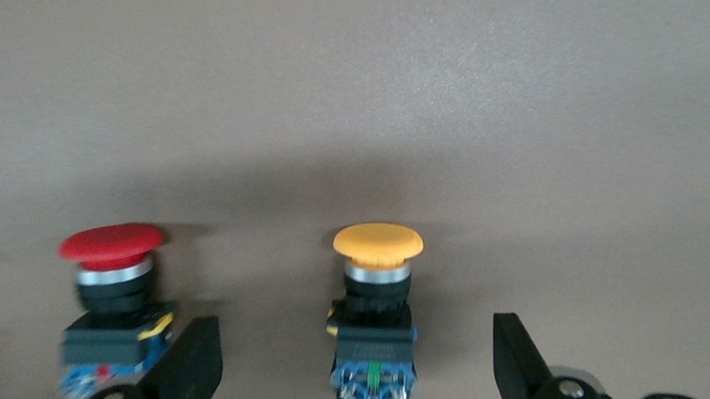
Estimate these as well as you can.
Splitting the photo into two halves along a vertical line through the gripper, is the red button at (111, 248) found in the left or right part?
Answer:
left
Suppose the red button at (111, 248) and the yellow button at (375, 245) swapped spots. In the image, which side of the yellow button at (375, 245) would the red button at (111, 248) then be on: right or left?
Answer:
right
